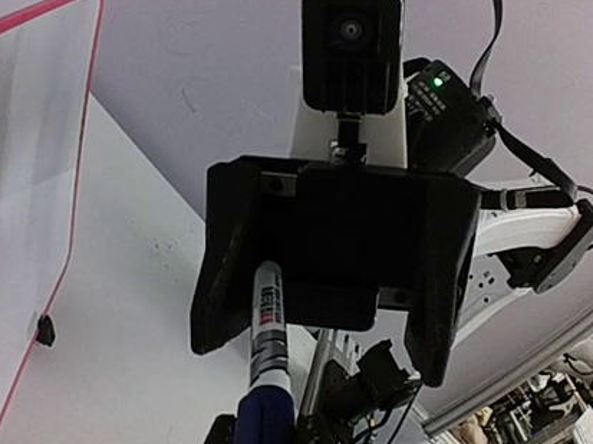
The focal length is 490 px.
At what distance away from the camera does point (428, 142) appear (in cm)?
28.2

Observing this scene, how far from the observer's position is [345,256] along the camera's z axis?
0.197 m

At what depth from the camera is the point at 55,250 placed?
39.9 cm

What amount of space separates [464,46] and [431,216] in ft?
1.963

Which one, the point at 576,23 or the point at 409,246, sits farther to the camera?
the point at 576,23

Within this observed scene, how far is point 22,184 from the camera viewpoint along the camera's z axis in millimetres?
271

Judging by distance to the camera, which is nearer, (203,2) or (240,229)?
(240,229)

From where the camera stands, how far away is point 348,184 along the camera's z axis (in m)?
0.193

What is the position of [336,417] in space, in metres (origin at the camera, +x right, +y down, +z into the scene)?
(0.059, 0.281, 0.665)

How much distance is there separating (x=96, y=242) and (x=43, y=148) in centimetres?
27.5

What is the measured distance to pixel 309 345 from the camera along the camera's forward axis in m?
0.795

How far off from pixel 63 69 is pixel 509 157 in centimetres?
64.0

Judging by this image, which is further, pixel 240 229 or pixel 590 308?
pixel 590 308

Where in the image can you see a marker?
(269, 321)

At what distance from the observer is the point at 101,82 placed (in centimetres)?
79.4

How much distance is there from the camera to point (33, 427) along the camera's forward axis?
33.8 centimetres

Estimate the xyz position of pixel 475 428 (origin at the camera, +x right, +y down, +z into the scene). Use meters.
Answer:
(0.588, 0.683, 1.441)

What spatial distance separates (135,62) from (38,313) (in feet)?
1.747
